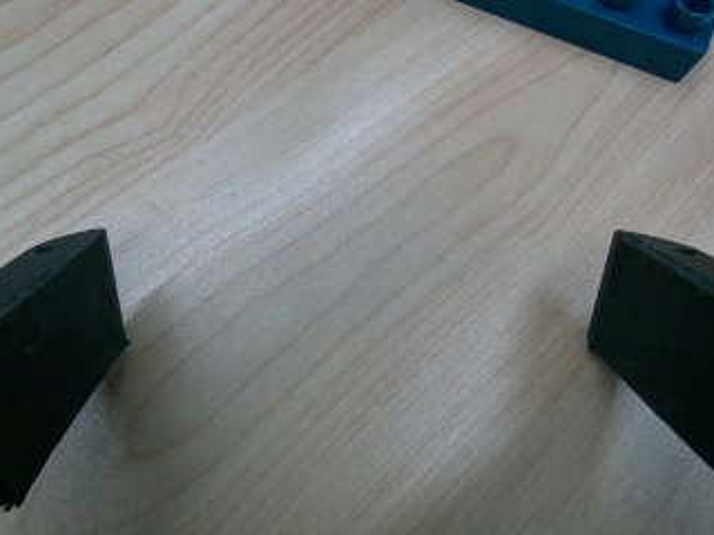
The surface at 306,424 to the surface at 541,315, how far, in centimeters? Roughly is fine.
They're about 5 cm apart.

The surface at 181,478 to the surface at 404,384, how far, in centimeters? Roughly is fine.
They're about 4 cm apart.

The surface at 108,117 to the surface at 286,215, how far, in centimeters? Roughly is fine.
They're about 5 cm apart.

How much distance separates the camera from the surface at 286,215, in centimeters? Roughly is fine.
That's 11 cm.

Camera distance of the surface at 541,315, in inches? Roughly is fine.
Depth: 4 in.

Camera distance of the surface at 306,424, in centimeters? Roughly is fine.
It's 9 cm away.

